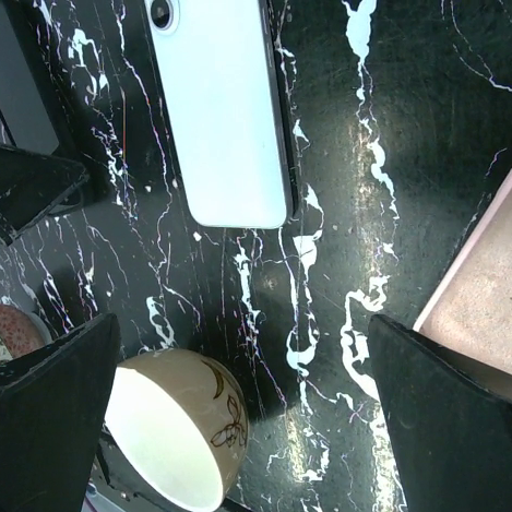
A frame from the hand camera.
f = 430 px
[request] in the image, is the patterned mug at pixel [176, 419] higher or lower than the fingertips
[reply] lower
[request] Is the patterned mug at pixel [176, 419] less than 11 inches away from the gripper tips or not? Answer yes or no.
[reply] yes
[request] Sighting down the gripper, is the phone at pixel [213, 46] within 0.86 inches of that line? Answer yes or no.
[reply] no
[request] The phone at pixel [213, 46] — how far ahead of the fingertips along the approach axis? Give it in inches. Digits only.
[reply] 5.4
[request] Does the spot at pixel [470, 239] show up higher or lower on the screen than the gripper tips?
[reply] higher
